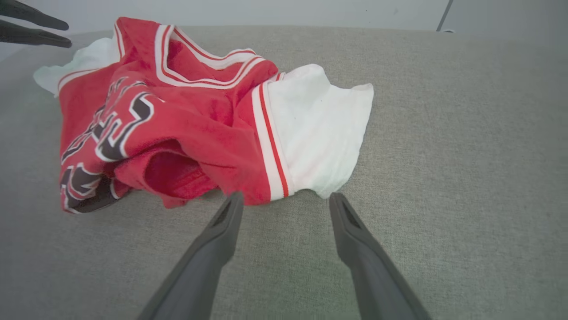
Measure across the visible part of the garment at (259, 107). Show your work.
Real size ≈ 32.4 cm
Opposite edges: (63, 116), (371, 102)
Apparent size = √((371 - 63)² + (116 - 102)²) = 308 px
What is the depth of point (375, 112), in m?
0.229
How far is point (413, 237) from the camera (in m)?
0.165
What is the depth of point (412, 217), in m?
0.173
